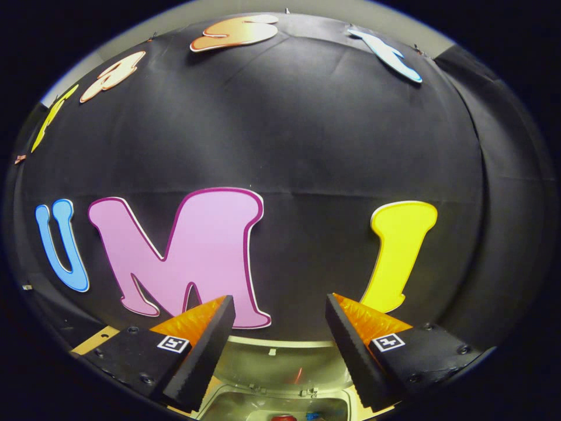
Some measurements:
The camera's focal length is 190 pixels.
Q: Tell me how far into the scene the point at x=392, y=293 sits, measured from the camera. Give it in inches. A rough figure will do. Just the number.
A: 12
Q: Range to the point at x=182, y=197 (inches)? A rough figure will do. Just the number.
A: 10
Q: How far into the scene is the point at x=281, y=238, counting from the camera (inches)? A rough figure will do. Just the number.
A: 10
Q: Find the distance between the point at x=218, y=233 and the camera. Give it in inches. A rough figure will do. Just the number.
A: 10
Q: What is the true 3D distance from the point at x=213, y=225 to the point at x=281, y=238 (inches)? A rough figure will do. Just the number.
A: 4
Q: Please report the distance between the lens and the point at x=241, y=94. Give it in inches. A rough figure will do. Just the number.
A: 9
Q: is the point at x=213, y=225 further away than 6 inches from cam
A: yes
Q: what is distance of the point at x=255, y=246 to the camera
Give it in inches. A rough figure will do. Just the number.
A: 10
